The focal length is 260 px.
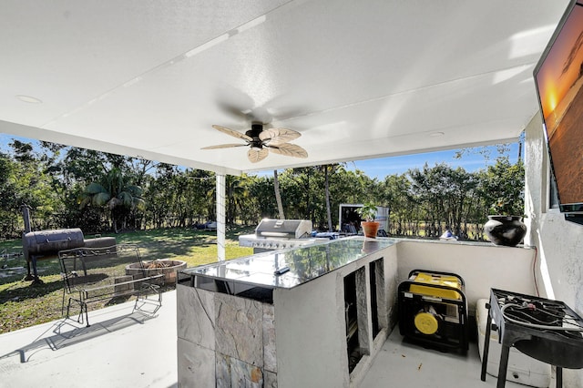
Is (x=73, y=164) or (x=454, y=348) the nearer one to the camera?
(x=454, y=348)

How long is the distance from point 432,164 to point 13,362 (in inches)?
412

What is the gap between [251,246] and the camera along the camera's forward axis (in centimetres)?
422

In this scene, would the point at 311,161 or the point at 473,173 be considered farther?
the point at 473,173

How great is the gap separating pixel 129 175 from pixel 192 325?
43.8 feet

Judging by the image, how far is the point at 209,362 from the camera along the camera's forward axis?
4.43 feet

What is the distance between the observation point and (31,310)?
4172mm

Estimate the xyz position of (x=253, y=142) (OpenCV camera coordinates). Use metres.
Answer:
(-0.40, -0.55, 2.73)

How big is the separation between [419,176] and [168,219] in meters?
11.8

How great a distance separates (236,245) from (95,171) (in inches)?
299

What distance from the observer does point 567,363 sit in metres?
1.05

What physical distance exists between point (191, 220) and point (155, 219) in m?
1.78

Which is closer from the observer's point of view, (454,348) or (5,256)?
(454,348)

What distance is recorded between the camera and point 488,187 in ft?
18.4

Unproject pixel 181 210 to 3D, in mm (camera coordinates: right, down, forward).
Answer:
(-5794, 890, 13492)

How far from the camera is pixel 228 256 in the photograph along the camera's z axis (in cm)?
808

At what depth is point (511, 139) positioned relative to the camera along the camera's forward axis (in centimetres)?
332

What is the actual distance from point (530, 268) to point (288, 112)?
265 centimetres

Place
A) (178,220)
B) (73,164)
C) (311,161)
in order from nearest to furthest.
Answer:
(311,161) → (73,164) → (178,220)

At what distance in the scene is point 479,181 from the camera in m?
8.12

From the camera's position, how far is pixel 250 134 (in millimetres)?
2668

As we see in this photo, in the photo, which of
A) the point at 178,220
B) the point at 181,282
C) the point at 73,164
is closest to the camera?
the point at 181,282

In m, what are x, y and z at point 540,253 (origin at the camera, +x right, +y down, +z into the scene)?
(2.11, 0.50, 2.16)
